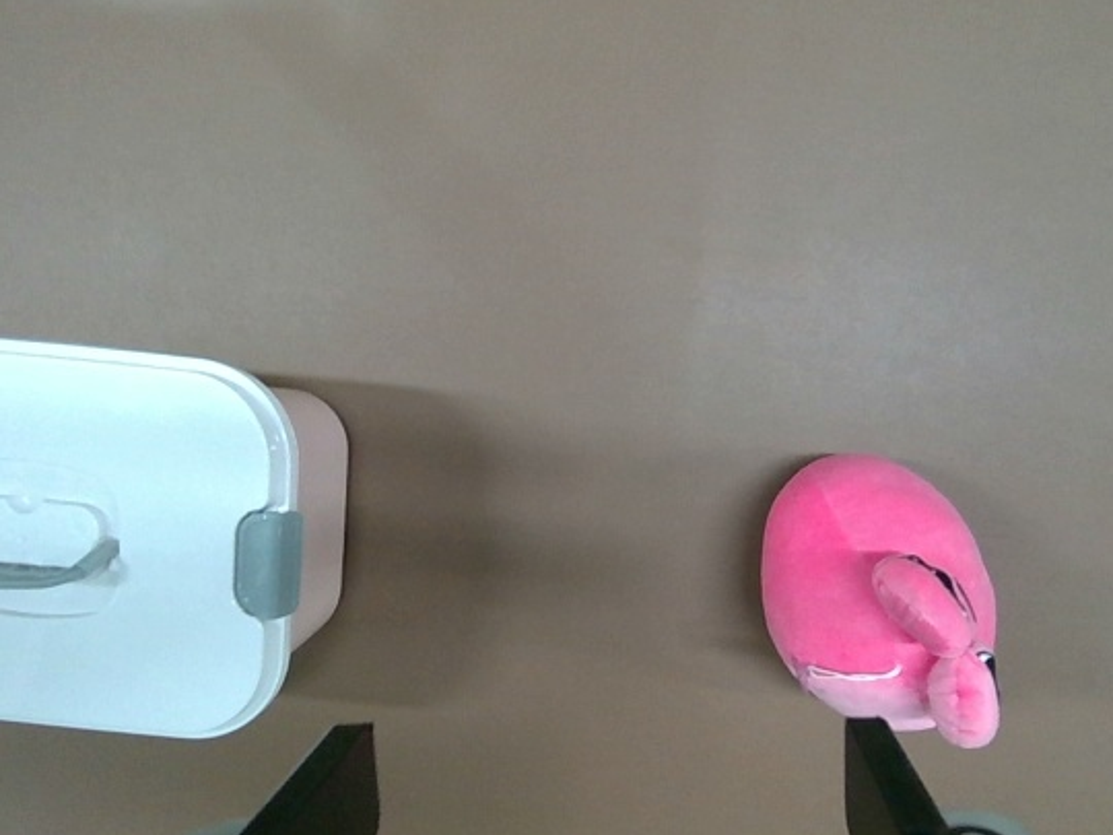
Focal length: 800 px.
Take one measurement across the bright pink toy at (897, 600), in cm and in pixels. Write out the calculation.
Actual size ≈ 14.3 cm
Endpoints: (765, 600), (994, 600)
Size in the image = 994 - 765 = 229 px
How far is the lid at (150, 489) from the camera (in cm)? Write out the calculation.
Actual size ≈ 23.4 cm
Endpoints: (150, 355), (150, 732)
Size in the image = 732 - 355 = 377 px
Depth = focal length × actual size / size in the image = 800 × 23.4 / 377 = 49.7 cm
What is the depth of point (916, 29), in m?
0.574
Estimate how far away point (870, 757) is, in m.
0.133
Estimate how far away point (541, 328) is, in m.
0.611
